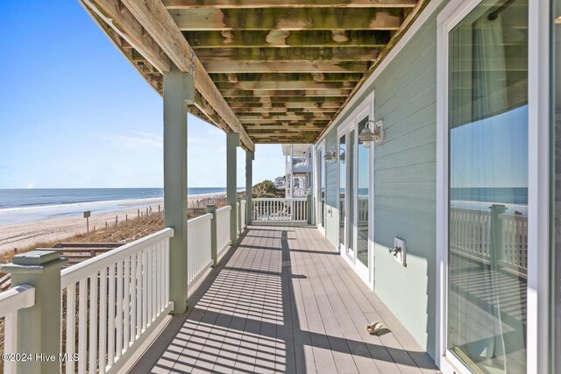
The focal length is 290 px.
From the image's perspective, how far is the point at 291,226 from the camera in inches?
353

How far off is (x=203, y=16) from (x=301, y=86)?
5.68 feet

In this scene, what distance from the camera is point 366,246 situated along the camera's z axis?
3750mm

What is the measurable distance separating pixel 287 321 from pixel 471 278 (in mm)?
1605

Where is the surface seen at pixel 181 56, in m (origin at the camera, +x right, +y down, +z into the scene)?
(-0.89, -1.18, 2.65)

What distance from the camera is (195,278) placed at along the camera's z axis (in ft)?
11.7

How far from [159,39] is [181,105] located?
0.71 meters

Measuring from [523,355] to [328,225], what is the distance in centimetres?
540

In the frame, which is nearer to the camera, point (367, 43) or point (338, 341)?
point (338, 341)

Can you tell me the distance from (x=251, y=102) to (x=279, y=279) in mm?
2795

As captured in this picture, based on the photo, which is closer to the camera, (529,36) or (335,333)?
(529,36)

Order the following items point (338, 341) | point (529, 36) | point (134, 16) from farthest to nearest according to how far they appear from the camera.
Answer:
point (338, 341)
point (134, 16)
point (529, 36)

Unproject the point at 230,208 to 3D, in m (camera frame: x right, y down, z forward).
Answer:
(-1.01, 0.44, 5.91)

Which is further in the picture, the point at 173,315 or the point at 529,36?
the point at 173,315

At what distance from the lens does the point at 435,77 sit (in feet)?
6.81

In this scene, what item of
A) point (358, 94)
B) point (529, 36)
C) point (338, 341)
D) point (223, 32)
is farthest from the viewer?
point (358, 94)

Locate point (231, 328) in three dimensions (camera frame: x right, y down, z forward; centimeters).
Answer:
(-42, 123, 255)

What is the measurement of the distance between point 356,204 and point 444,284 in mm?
2328

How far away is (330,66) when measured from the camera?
3.33 meters

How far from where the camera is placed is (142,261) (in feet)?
7.60

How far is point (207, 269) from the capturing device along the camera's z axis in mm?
4172

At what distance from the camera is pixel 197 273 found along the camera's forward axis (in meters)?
3.71

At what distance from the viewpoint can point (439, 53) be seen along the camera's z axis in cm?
201
